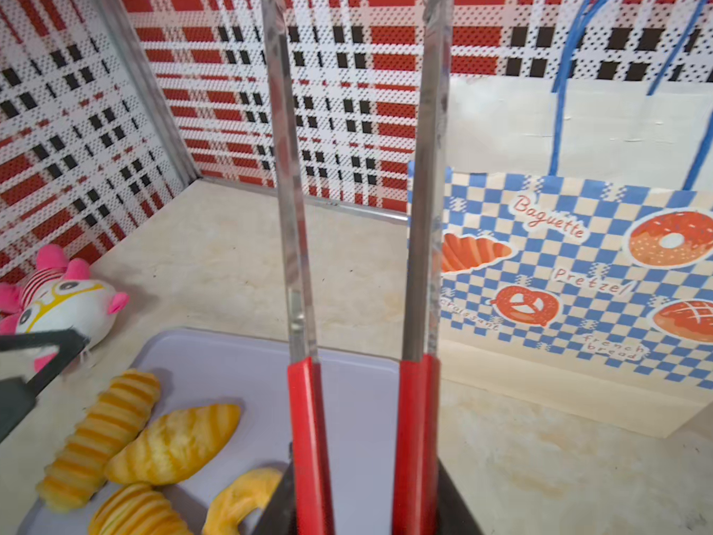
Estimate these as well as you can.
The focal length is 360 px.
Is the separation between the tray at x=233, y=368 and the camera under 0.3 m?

No.

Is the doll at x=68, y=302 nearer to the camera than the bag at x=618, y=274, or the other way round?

The bag.

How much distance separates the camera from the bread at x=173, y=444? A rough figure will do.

0.37 m.

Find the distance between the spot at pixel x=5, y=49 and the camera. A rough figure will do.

0.56 m.

